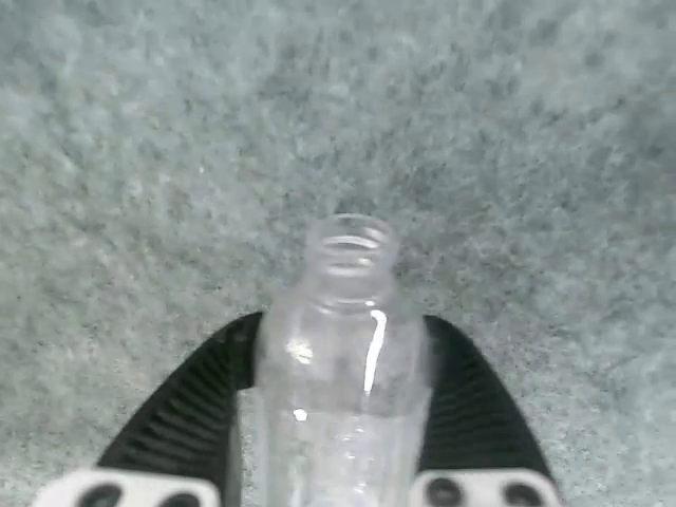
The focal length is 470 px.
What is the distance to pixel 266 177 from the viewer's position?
0.122 metres

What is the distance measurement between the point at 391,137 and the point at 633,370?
0.094 metres

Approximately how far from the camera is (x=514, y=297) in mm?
128

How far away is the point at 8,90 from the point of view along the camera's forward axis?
0.396ft

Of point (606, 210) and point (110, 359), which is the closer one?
point (606, 210)

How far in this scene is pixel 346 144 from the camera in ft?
0.379

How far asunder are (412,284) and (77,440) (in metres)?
0.144

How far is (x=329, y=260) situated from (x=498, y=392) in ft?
0.166

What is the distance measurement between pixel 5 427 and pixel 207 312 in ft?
0.351

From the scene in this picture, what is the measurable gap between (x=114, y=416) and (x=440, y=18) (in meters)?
0.164

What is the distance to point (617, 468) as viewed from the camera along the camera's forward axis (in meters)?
0.151

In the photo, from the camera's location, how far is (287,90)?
0.112m

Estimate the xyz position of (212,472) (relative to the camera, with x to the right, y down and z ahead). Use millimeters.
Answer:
(-23, 37, 81)

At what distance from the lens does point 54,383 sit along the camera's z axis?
16.7 cm

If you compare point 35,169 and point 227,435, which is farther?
point 35,169

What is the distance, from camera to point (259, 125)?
0.116 meters

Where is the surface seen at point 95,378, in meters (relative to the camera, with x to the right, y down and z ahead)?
(-0.086, 0.042, 0.163)

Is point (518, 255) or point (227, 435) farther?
point (518, 255)

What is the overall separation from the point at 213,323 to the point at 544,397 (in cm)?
10.2

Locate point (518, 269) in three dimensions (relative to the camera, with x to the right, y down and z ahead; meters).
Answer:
(0.044, 0.004, 0.124)

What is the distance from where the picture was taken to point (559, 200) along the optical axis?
0.115 meters
